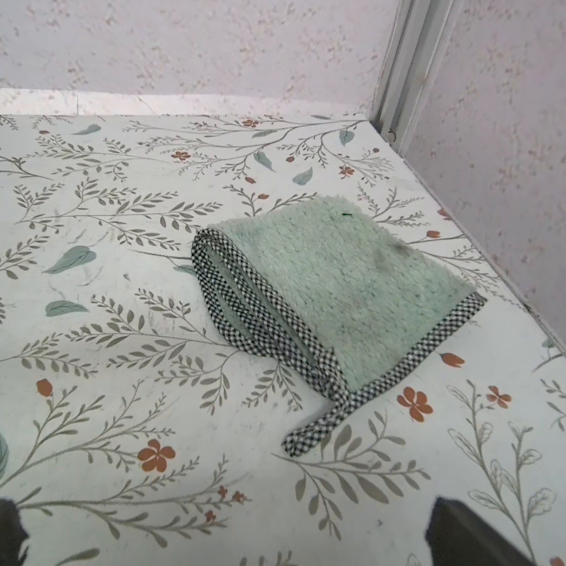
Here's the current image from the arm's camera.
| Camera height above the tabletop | 180 mm. |
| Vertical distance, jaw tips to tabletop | 79 mm. |
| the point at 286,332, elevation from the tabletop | 15 mm. |
